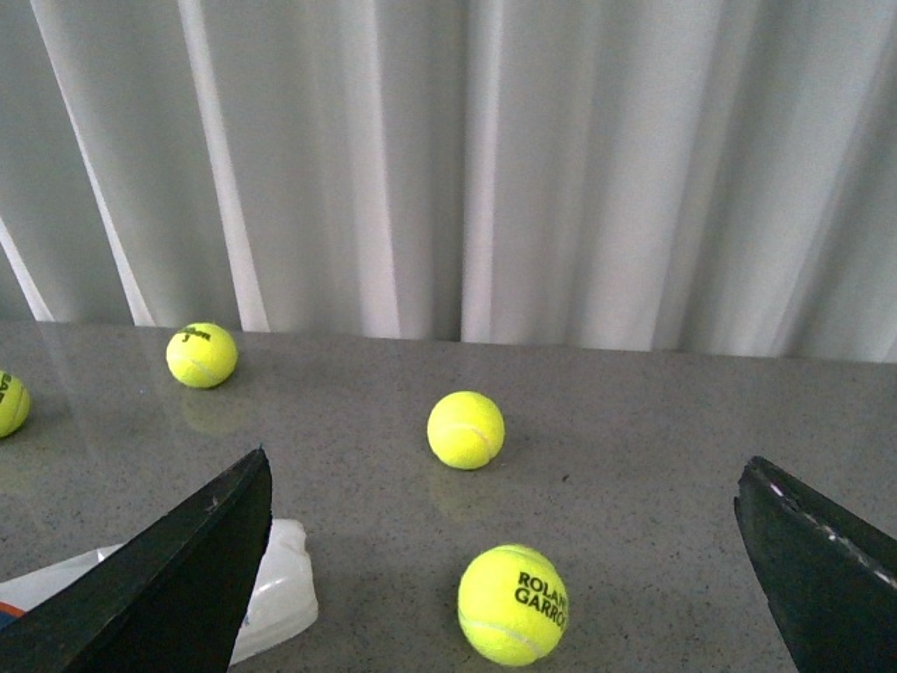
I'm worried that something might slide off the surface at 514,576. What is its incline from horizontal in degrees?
~6 degrees.

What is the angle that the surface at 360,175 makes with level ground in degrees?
~85 degrees.

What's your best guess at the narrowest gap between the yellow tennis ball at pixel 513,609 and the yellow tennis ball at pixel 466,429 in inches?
~5 inches.

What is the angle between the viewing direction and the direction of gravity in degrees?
~61 degrees.

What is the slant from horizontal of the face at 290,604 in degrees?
~84 degrees.

